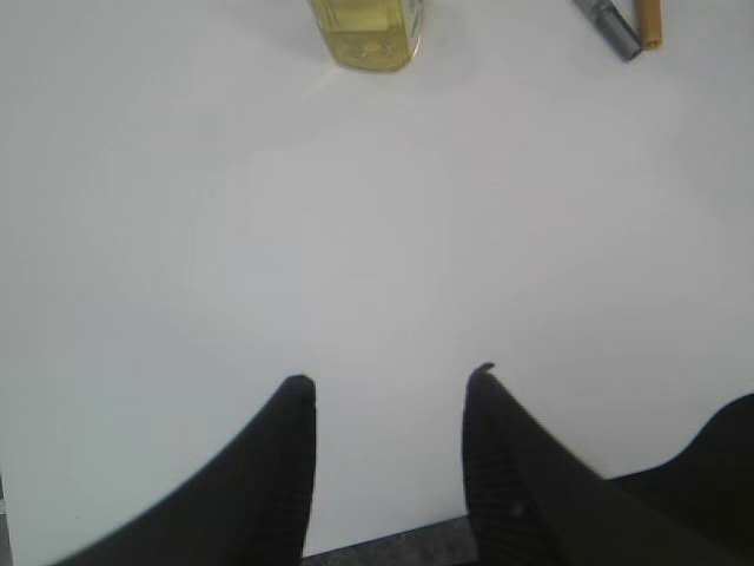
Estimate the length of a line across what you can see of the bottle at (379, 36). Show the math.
Real size: about 6.6 cm
Edges: (322, 36), (421, 36)
Size in the image = 421 - 322 = 99 px
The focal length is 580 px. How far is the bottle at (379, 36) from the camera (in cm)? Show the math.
Distance = focal length * real size / size in the image = 580 * 6.6 / 99 = 38.7 cm
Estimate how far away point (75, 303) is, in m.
0.391
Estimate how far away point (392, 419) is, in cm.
35.2
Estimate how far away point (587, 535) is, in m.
0.066
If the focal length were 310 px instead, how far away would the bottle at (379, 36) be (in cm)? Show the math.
Distance = focal length * real size / size in the image = 310 * 6.6 / 99 = 20.7 cm
